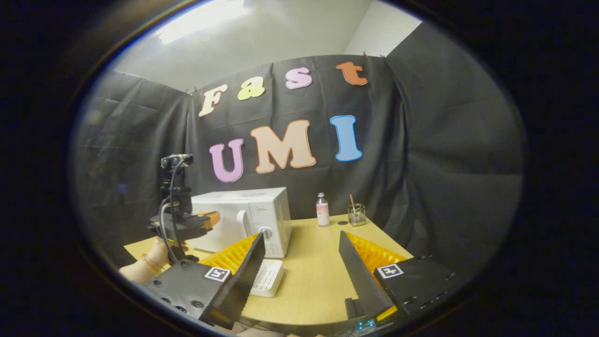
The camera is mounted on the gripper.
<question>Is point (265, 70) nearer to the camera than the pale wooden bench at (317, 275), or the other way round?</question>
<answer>the pale wooden bench at (317, 275)</answer>
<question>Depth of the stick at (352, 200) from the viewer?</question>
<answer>76.7 cm</answer>
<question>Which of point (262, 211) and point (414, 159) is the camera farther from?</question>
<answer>point (414, 159)</answer>
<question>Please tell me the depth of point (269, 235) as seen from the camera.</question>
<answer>42.2 cm</answer>
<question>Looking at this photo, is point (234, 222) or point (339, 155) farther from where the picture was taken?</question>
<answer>point (339, 155)</answer>
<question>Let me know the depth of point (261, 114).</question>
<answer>89.2 cm</answer>
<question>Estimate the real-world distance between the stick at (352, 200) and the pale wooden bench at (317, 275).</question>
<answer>51.9 cm</answer>
